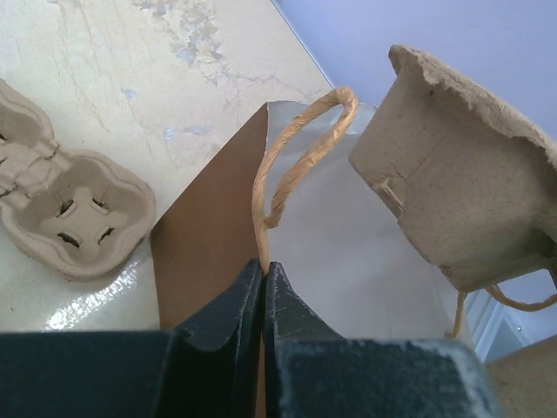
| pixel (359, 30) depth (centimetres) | 59.4 |
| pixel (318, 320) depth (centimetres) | 8.3 |
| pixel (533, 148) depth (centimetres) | 8.7 |
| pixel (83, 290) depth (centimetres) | 33.7 |
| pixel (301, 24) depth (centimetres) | 66.1 |
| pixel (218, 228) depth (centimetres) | 23.4 |
